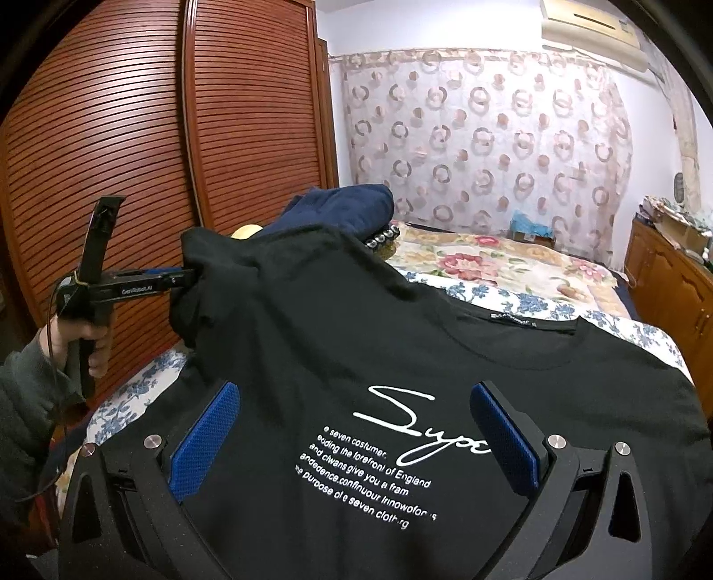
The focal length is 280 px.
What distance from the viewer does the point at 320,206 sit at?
38.0 centimetres

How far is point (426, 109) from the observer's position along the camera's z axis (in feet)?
5.074

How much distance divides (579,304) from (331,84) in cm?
217.6

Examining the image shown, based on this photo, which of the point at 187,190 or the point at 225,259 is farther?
the point at 187,190

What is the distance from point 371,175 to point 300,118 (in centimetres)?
107.6

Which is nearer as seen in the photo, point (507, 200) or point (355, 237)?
point (355, 237)

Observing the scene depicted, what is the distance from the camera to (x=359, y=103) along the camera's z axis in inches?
68.03

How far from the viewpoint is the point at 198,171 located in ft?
2.373

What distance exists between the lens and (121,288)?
0.687ft

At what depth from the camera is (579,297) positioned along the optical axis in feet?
2.494

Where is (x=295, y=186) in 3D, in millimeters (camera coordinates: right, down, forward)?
(-269, -518, 1133)

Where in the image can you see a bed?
(490, 286)

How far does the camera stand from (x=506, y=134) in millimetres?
1375

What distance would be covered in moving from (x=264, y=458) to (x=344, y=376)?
3.99 inches

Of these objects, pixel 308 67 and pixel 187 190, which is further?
pixel 308 67

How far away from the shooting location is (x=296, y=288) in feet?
1.000

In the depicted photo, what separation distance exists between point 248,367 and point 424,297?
0.219 meters

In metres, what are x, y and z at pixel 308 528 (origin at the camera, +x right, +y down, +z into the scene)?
(-0.030, 0.139, 0.128)
